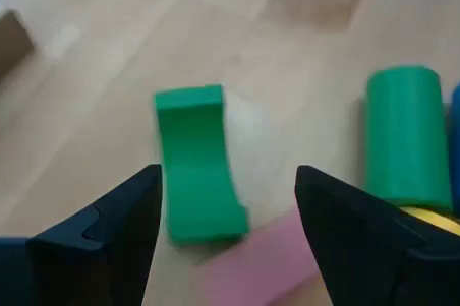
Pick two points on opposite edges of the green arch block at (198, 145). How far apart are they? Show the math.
Physical span ≈ 6.4 cm
Opposite edges: (193, 88), (209, 243)
Apparent span = √((209 - 193)² + (243 - 88)²) = 156 px
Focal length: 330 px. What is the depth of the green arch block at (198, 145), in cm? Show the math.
Distance = focal length · physical span / apparent span = 330 · 6.4 / 156 = 13.5 cm
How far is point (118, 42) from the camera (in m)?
0.182
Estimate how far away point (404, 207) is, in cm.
12.4
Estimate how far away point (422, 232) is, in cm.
6.3
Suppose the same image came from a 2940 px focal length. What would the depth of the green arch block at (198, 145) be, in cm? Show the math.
Distance = focal length · physical span / apparent span = 2940 · 6.4 / 156 = 120.6 cm
